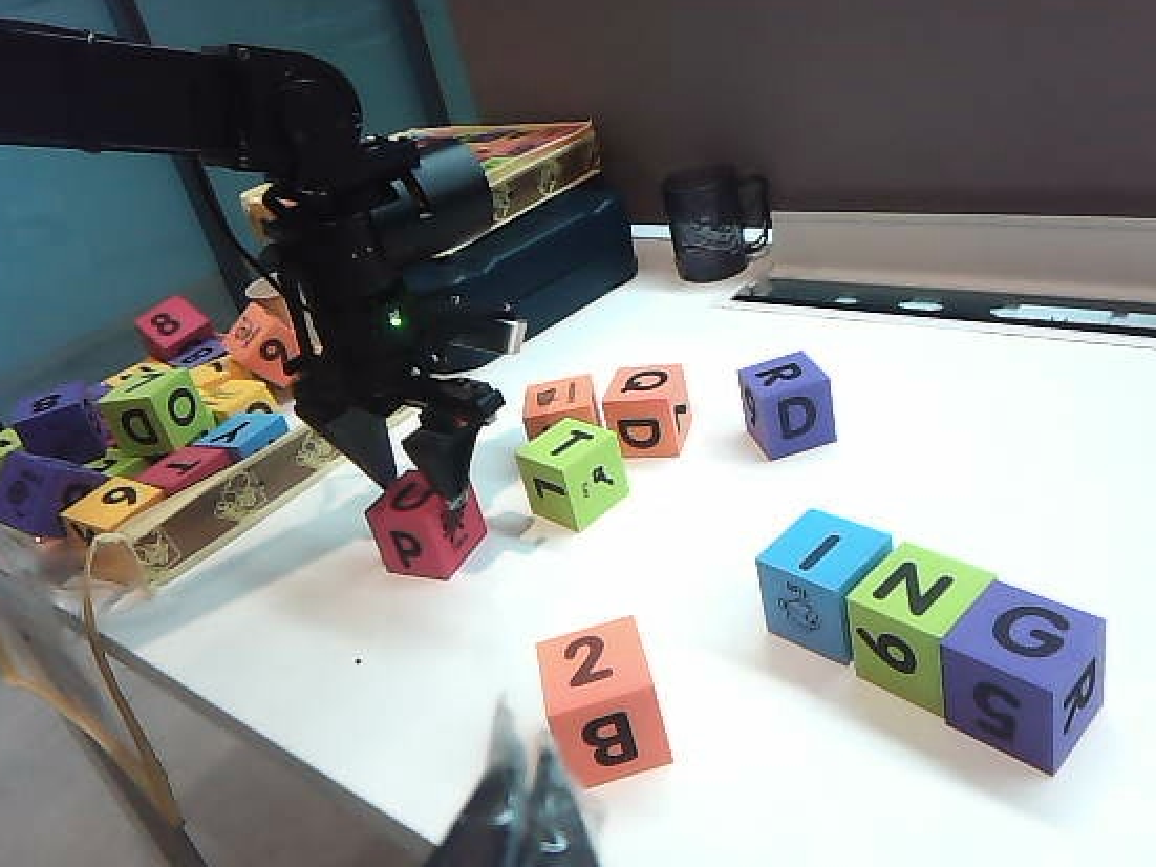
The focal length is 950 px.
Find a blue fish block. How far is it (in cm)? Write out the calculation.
Location: (819, 578)
Edges: (791, 641), (837, 517)
Size in the image = √((837 - 791)² + (641 - 517)²) = 132 px
True size ≈ 6.8 cm
Distance from the camera = focal length × true size / size in the image = 950 × 6.8 / 132 = 48.9 cm
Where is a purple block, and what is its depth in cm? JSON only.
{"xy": [1022, 672], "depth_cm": 39.3}
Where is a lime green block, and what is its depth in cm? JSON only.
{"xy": [919, 620], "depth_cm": 42.9}
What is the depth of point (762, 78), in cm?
91.1
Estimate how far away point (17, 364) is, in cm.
276.7
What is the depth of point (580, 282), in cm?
96.0
